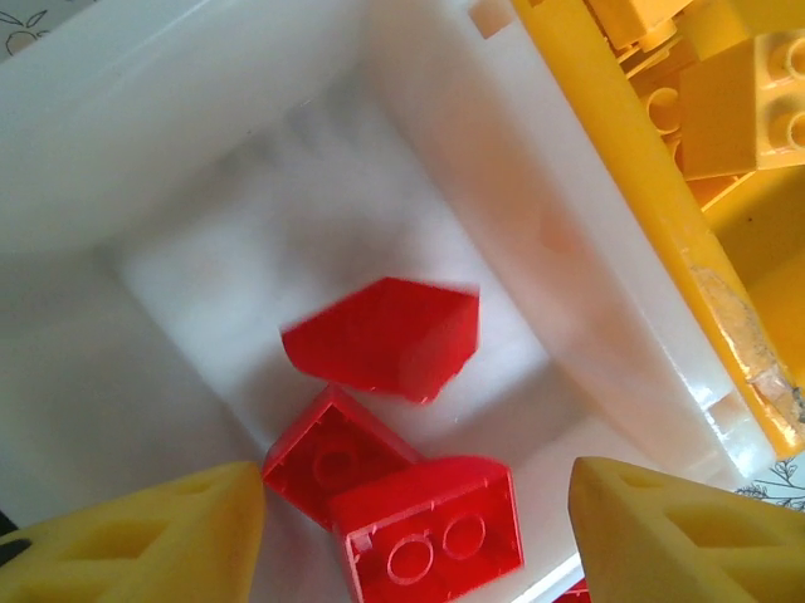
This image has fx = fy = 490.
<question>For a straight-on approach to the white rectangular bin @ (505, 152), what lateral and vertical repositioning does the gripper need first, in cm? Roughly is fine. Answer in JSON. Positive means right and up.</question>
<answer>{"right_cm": 2, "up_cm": 6}</answer>
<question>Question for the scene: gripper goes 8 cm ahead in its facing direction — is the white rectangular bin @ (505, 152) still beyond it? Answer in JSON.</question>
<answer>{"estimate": false}</answer>
